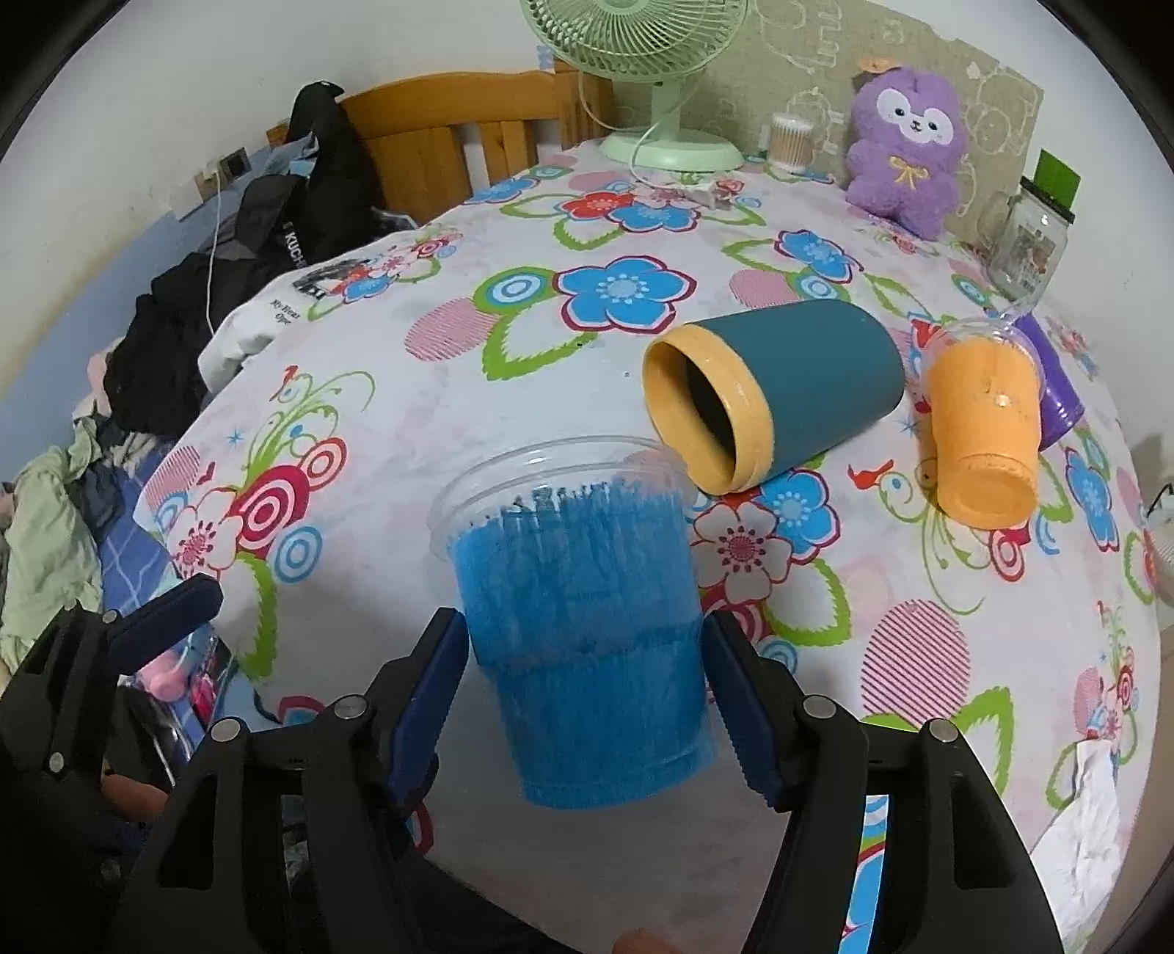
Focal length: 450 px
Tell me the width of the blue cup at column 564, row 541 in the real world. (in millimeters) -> Approximately 55 mm.
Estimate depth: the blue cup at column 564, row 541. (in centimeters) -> About 9.5 cm.
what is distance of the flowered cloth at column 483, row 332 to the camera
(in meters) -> Somewhere near 0.239 m.
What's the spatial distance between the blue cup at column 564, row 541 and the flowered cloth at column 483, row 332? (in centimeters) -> Just about 18.6 cm.
